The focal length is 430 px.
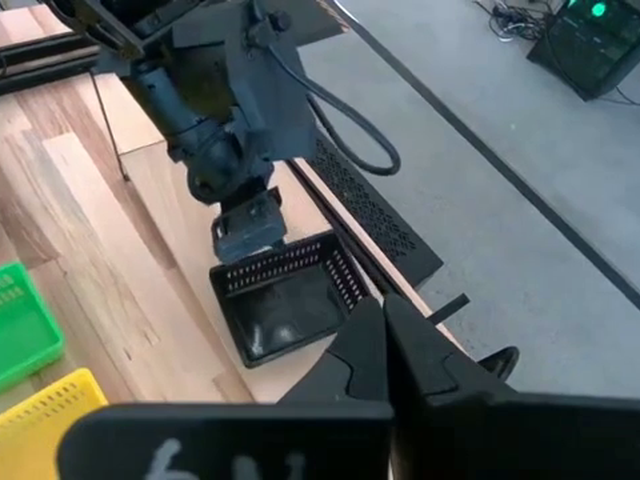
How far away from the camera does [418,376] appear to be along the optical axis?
0.224 ft

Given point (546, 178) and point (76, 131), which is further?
point (546, 178)

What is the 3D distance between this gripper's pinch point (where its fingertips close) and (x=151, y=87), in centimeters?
25.4

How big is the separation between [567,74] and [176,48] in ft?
9.599

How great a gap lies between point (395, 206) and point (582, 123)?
1430 mm

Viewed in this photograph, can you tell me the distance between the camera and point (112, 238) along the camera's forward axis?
0.562m

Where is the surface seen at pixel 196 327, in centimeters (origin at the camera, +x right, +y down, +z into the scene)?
(-15.1, 10.7, 52.6)

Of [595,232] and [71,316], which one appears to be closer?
[71,316]

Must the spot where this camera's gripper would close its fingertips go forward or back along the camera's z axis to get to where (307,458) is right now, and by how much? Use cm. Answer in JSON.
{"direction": "back", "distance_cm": 7.5}

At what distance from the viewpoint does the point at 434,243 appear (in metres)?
1.746

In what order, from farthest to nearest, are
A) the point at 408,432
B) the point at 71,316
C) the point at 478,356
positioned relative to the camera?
1. the point at 478,356
2. the point at 71,316
3. the point at 408,432

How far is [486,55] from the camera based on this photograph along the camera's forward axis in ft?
8.299

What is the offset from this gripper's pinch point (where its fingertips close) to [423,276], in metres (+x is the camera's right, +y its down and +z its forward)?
(0.221, 0.064, 0.846)

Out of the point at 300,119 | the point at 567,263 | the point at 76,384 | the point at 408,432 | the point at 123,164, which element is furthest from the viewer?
the point at 567,263

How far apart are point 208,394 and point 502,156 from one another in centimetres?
201.4

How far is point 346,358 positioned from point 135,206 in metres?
0.587

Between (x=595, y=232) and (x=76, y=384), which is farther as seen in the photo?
(x=595, y=232)

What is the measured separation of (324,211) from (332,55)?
1859mm

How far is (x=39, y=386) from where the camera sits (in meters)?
0.463

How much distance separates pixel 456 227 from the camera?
1.814 meters

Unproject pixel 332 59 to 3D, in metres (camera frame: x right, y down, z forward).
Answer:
(0.068, -0.944, 2.213)

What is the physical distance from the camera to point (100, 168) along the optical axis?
609 mm

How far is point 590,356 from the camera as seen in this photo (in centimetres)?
162.6

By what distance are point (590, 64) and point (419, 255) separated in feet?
7.406

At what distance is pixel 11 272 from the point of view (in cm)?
47.1

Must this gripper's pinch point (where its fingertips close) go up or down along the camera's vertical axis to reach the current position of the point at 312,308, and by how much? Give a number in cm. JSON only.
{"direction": "down", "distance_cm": 6.6}

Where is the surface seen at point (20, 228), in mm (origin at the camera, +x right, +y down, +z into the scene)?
(-380, -14, 544)
